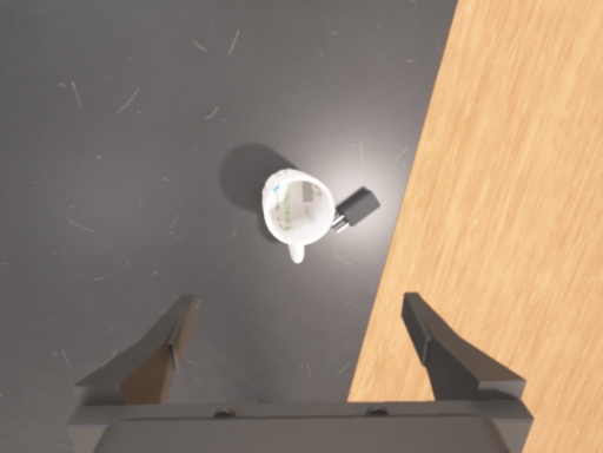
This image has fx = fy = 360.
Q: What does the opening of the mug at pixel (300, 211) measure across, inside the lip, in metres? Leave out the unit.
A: 0.07
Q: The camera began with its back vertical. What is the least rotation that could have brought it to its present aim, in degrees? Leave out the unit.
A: 70
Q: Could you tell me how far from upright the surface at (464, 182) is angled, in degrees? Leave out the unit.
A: 90
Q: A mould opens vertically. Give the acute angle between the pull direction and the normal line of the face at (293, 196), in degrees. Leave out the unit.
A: 0
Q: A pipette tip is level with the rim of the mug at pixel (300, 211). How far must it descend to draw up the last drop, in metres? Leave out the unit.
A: 0.07
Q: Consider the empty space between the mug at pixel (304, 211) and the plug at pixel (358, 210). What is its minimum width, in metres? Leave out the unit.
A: 0.03
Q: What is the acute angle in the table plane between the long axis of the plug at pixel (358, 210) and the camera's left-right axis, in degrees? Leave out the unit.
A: 35
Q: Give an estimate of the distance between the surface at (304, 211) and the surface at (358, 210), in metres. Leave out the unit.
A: 0.07
